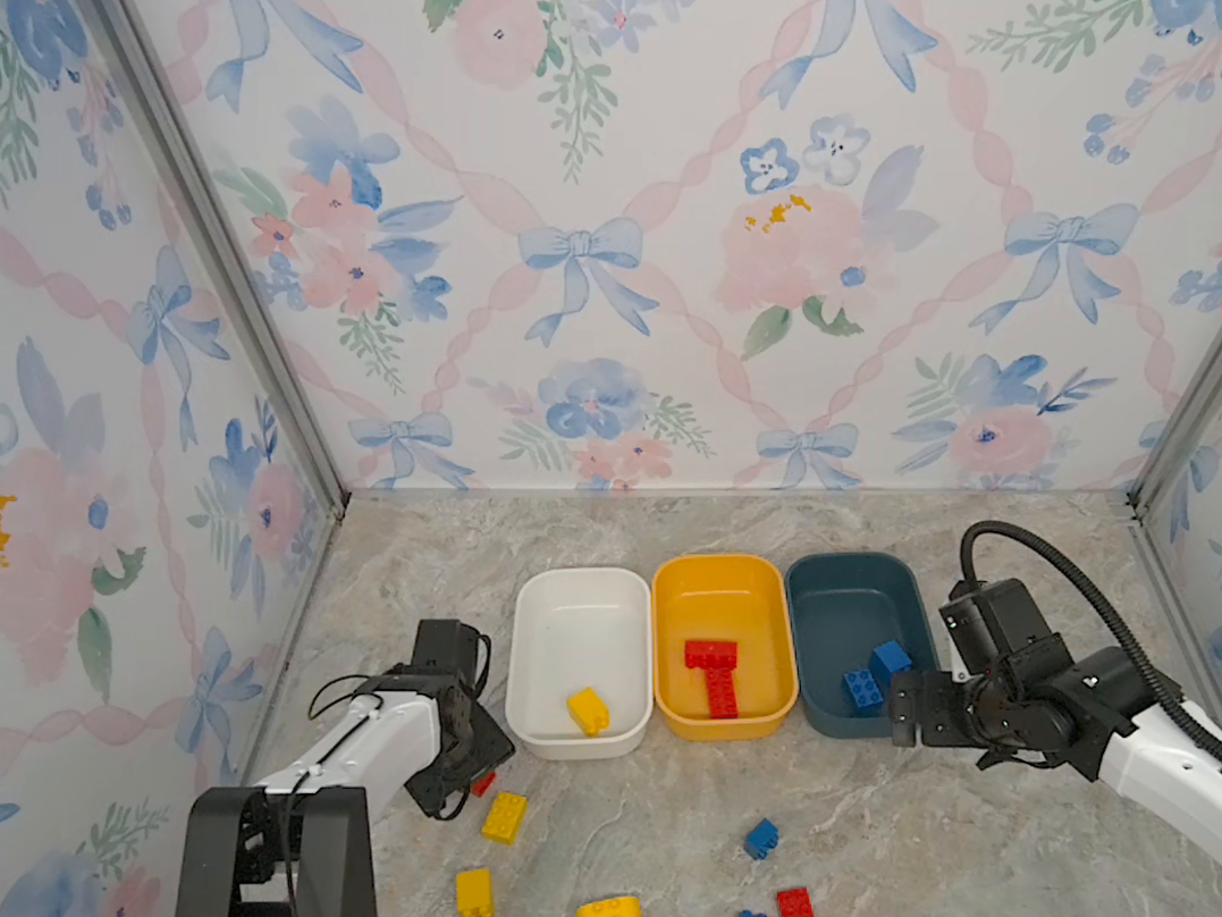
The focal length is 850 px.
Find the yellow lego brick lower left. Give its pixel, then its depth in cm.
(473, 890), 85.7 cm
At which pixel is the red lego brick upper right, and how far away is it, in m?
(699, 654), 1.033 m
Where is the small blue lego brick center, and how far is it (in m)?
(765, 835), 0.893 m
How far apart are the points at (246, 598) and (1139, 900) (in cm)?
106.8
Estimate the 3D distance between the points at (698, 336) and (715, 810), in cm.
58.1
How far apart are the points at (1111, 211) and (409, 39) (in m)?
0.76
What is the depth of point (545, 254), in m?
0.98
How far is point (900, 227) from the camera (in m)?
0.96
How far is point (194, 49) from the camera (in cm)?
81.5
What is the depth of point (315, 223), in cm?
94.6
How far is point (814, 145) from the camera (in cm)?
90.0
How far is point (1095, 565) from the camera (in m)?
1.16
